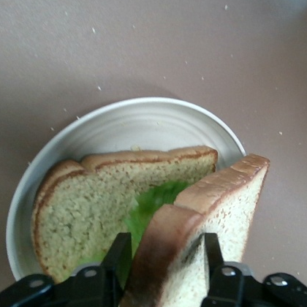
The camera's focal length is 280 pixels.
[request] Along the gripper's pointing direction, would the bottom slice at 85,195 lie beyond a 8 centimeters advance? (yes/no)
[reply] no
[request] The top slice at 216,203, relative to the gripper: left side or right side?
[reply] Looks like right.
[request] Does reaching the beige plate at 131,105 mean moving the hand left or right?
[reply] The beige plate at 131,105? left.
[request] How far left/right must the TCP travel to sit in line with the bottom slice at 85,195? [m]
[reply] From here, 0.061 meters left.
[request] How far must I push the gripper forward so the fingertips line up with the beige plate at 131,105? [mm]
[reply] About 44 millimeters, forward only.
